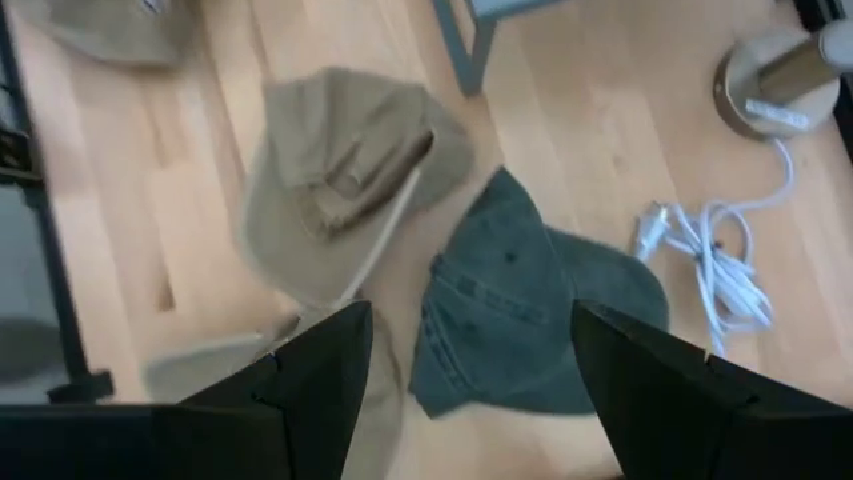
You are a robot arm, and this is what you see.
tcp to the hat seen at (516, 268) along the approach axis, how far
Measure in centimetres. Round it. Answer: 19 cm ahead.
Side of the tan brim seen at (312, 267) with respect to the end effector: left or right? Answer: The answer is left.
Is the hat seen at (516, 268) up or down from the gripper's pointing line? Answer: In the gripper frame, pointing straight at the hat seen at (516, 268) requires the gripper to move down.
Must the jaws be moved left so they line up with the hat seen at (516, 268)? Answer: no
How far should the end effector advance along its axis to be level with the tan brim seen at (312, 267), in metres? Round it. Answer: Around 0.26 m to go.
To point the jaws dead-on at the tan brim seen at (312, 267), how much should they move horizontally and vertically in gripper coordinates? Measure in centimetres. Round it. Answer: The gripper should go 12 cm left and 10 cm down.
